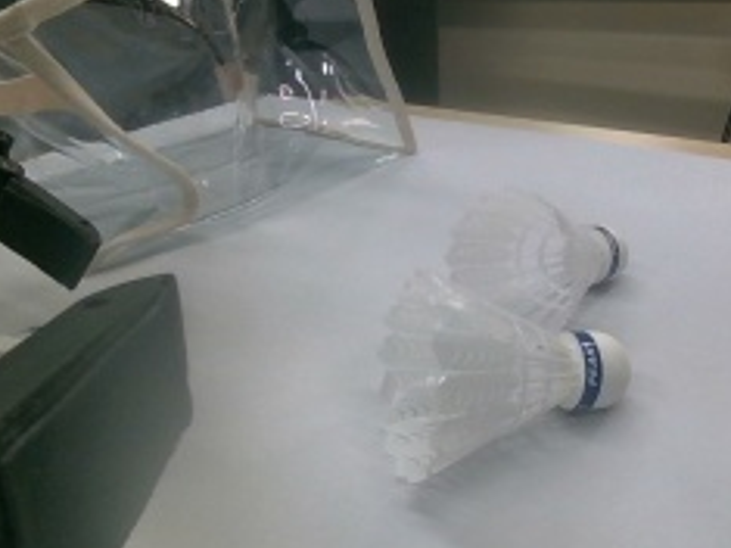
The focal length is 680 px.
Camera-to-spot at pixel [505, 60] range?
The camera is separated from the spot at pixel [505, 60] by 1715mm.

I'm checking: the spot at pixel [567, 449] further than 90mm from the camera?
yes

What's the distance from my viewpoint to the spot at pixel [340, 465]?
The spot at pixel [340, 465] lies at roughly 214mm from the camera.

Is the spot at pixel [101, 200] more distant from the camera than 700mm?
no

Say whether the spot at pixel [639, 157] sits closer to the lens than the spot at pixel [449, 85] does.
yes

